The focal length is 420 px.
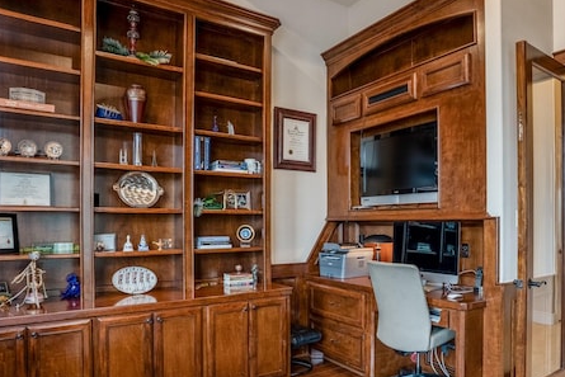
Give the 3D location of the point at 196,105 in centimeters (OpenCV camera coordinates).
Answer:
(-69, -67, 352)

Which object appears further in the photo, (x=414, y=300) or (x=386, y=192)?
(x=386, y=192)

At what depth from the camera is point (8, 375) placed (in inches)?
93.8

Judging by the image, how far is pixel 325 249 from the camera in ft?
12.3

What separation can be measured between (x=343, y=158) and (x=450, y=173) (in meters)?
1.24

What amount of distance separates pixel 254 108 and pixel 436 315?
2.22 metres

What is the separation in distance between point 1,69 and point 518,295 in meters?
3.67

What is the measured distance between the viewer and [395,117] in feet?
11.4

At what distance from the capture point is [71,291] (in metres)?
2.89

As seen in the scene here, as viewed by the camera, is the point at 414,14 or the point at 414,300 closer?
the point at 414,300

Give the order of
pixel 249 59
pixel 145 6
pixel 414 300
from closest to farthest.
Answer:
pixel 414 300
pixel 145 6
pixel 249 59

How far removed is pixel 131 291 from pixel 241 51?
2.19 metres

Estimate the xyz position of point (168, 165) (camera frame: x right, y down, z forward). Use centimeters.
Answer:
(-89, -17, 339)

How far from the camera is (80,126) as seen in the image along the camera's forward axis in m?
2.83

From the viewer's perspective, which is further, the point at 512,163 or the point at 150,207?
the point at 150,207

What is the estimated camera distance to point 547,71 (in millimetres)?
2782

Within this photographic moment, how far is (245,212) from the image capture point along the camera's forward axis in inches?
134

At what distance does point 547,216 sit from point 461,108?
3.22 feet

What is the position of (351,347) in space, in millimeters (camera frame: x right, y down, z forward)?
(570, 1308, 3343)

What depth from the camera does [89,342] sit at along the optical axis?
8.42 feet

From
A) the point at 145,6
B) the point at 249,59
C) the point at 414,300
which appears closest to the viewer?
the point at 414,300

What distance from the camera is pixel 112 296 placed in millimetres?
2967

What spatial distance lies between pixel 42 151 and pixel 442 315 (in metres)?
2.92
